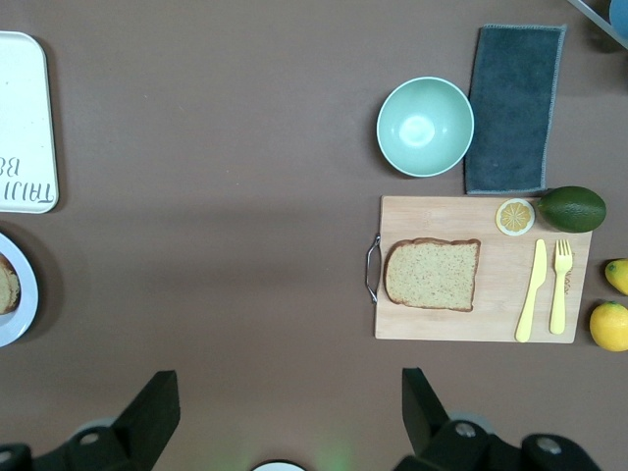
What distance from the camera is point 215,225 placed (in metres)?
0.603

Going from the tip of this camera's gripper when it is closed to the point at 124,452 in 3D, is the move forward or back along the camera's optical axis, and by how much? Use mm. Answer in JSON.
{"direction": "back", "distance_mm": 64}

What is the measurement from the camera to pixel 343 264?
0.610 m

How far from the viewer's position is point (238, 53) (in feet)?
1.803

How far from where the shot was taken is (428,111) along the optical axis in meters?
0.545

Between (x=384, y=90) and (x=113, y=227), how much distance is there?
47.4 centimetres

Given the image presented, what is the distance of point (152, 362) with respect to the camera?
0.656 metres

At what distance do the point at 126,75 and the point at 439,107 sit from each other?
46.2cm

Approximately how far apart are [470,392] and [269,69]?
2.034ft

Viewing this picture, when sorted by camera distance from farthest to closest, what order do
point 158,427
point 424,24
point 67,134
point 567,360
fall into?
point 567,360
point 67,134
point 424,24
point 158,427

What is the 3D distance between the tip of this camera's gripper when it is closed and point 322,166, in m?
0.450

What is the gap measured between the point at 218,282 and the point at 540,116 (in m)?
0.555

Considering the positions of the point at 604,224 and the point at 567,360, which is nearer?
the point at 604,224

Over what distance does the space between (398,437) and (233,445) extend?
300mm

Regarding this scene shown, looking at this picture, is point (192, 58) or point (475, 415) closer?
point (192, 58)

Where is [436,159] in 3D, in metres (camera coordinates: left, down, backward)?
(-0.174, -0.112, -0.548)

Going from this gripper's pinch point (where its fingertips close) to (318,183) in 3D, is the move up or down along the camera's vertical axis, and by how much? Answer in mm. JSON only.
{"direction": "up", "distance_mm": 141}

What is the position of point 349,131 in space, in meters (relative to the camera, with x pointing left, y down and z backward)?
(-0.051, -0.157, -0.569)

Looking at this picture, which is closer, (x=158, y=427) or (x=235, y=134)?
(x=158, y=427)

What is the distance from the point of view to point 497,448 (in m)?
0.101

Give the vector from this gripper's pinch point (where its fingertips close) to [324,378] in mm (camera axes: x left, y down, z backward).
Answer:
(-25, 184, -489)

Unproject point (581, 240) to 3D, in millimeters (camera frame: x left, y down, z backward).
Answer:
(-413, 6, -585)

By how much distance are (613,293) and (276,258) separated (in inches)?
21.61

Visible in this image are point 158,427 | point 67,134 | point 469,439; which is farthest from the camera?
point 67,134

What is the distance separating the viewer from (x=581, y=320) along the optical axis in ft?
2.030

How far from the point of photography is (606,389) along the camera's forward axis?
0.642m

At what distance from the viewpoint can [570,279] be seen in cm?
59.6
